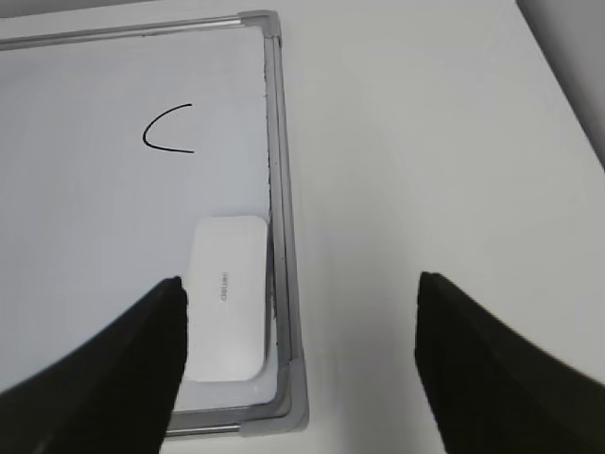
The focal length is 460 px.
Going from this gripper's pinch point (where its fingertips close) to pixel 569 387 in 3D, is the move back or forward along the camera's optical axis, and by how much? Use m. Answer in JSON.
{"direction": "back", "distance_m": 0.049}

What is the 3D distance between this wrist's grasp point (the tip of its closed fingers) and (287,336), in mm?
252

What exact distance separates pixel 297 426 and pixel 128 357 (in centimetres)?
28.3

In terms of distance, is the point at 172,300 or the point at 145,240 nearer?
the point at 172,300

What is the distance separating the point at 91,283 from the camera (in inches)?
15.86

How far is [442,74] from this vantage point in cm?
49.9

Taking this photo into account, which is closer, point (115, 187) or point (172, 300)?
point (172, 300)

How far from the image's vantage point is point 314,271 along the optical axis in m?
0.40

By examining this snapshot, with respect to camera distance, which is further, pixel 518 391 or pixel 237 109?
pixel 237 109

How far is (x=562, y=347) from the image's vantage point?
0.35 metres

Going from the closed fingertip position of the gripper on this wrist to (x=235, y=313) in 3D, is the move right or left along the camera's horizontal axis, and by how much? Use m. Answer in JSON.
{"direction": "left", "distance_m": 0.050}

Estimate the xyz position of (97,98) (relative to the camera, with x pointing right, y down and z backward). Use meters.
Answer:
(-0.228, -0.122, -0.516)

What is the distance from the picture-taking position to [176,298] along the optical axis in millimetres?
108

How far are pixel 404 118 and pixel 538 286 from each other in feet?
0.66

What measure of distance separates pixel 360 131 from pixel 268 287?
0.622ft

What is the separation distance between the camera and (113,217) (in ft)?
1.43

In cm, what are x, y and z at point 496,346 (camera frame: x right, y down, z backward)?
(3.5, 2.5, -8.4)

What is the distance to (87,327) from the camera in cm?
38.3

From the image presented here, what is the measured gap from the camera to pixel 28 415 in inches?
2.54

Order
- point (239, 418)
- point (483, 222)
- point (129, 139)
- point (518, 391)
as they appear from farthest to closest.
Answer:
point (129, 139)
point (483, 222)
point (239, 418)
point (518, 391)

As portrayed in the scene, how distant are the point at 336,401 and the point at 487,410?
11.22 inches

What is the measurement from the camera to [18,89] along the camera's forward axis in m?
0.53

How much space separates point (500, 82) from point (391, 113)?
0.12 meters

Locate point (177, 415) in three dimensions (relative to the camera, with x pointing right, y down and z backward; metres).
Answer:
(-0.093, 0.151, -0.342)

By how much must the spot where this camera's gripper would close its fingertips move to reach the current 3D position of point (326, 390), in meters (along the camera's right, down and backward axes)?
(0.018, 0.110, -0.228)

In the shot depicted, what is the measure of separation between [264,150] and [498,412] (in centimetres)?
40.2

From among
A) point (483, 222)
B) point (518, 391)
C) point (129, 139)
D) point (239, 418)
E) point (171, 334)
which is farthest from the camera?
point (129, 139)
